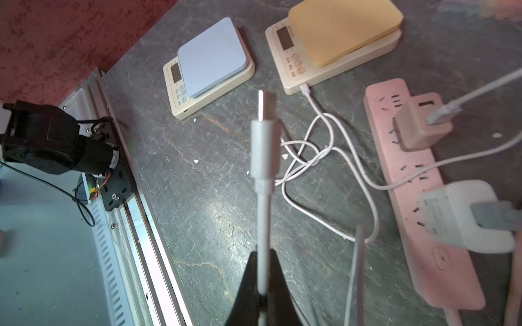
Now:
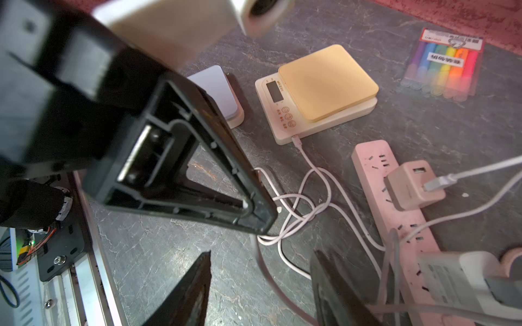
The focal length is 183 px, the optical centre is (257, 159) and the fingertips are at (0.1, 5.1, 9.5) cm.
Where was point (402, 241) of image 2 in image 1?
[402, 180]
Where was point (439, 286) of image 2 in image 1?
[431, 219]
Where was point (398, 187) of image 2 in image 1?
[404, 126]
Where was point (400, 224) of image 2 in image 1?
[404, 165]
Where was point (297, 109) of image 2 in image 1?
[307, 54]
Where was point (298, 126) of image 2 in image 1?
[307, 72]
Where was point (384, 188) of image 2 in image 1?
[391, 130]
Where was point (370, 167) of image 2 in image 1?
[379, 109]
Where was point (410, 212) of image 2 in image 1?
[418, 152]
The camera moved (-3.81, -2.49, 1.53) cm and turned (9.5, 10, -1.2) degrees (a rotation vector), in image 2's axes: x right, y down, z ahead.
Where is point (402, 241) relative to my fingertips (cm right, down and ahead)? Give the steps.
Same point in image 1: (402, 180)
Lens distortion: small
Corrected for the turn = (402, 180) rotated by (-9.5, -10, 1.2) degrees = (359, 210)
Shift in x = 359 - 402 = -43 px
Pixels from centre = 359 - 257 = 102 px
Depth = (focal length * move right - pixels from centre * move ahead) / shift = (183 * (-3.81) - 102 * 1.53) / (-43) = (-697.23 - 156.06) / (-43) = -853.29 / (-43) = 19.8 cm
Right of the camera ~ 15.7 cm
Down from the camera ~ 8.3 cm
From the fingertips = (right, down, depth) - fingertips = (15.7, 8.3, 19.8) - (0.1, 5.1, 9.5) = (15.6, 3.2, 10.3) cm
Is that point where the fingertips would close? no
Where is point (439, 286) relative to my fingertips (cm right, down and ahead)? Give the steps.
Same point in image 1: (431, 219)
Lens distortion: small
Corrected for the turn = (431, 219) rotated by (-9.5, -10, 1.2) degrees = (386, 247)
Shift in x = 386 - 439 = -53 px
Pixels from centre = 386 - 257 = 129 px
Depth = (focal length * move right - pixels from centre * move ahead) / shift = (183 * (-3.81) - 129 * 1.53) / (-53) = (-697.23 - 197.37) / (-53) = -894.6 / (-53) = 16.9 cm
Right of the camera ~ 16.8 cm
Down from the camera ~ 11.0 cm
From the fingertips = (right, down, depth) - fingertips = (16.8, 11.0, 16.9) - (0.1, 5.1, 9.5) = (16.7, 5.9, 7.4) cm
Is that point where the fingertips would close? no
